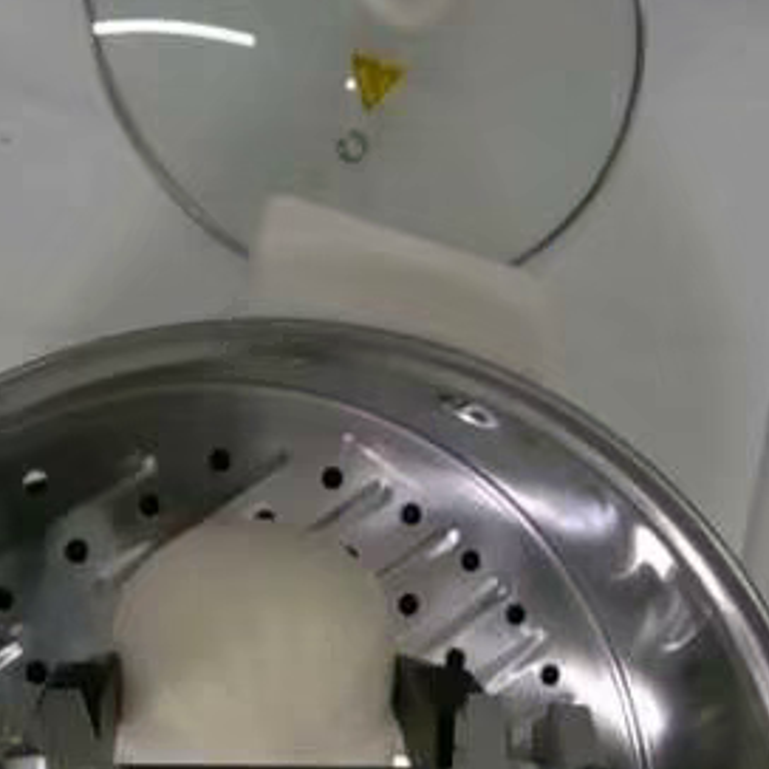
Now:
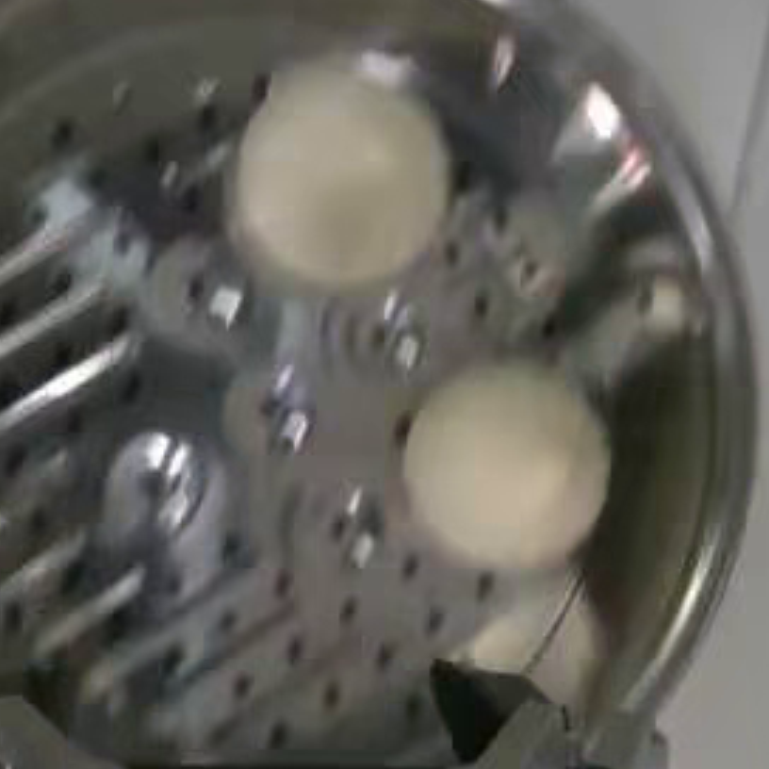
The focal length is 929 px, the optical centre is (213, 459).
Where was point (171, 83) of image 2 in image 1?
[106, 463]
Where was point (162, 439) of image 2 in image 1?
out of view
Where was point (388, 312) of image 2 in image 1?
hidden
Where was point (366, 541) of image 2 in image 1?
out of view
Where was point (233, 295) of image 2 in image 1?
hidden
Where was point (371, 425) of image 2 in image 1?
out of view
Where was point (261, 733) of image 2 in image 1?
out of view
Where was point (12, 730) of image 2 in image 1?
on the gripper
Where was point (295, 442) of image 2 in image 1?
out of view
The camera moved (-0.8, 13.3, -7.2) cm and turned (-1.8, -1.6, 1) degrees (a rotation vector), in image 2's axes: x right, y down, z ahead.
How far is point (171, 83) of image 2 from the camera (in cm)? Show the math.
Same point in image 1: (106, 463)
Lens distortion: small
With the camera's turn undone = (106, 463) rotated by (1.8, 1.6, -1) degrees = (132, 435)
Disparity in y = 435 - 83 = 352 px
Pixels from centre = 435 - 459 = -24 px
Depth = (focal length * move down - pixels from centre * move ahead) / disparity = (929 * 13.3 - (-24) * (-7.2)) / 352 = (12355.7 - 172.8) / 352 = 12182.9 / 352 = 34.6 cm
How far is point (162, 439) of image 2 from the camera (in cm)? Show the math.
Same point in image 1: out of view, so can't triangulate
Estimated depth: about 33.9 cm
